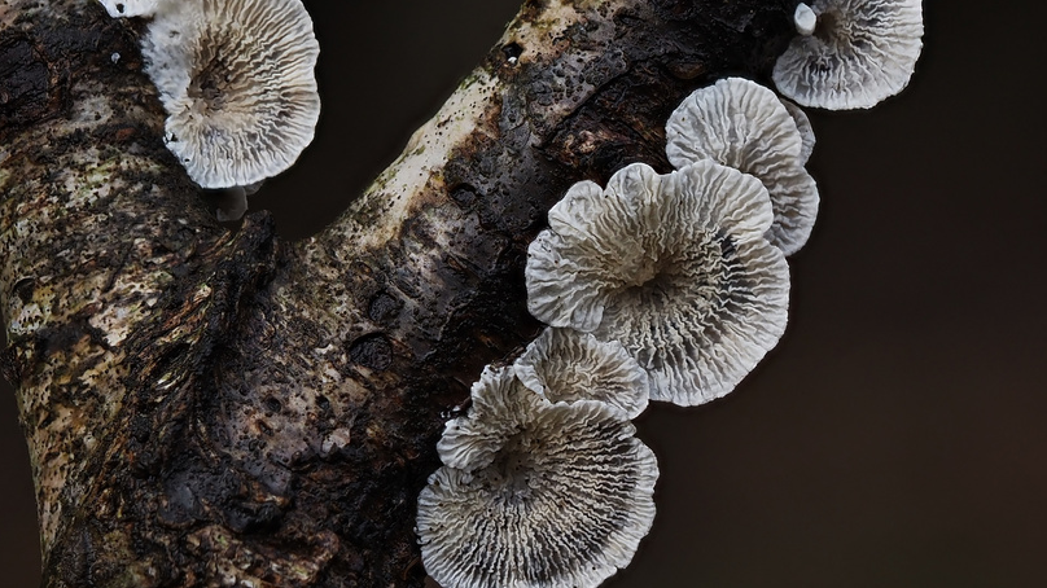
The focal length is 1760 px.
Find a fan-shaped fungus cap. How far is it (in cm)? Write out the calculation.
Position in the image: (666, 275)
Endpoints: (547, 226), (785, 321)
Span in the image = √((785 - 547)² + (321 - 226)²) = 256 px
Physical span ≈ 1.4 cm
Depth = focal length × physical span / span in the image = 1760 × 1.4 / 256 = 9.6 cm
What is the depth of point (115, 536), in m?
0.089
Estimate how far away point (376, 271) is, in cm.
9.2
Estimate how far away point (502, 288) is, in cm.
9.1
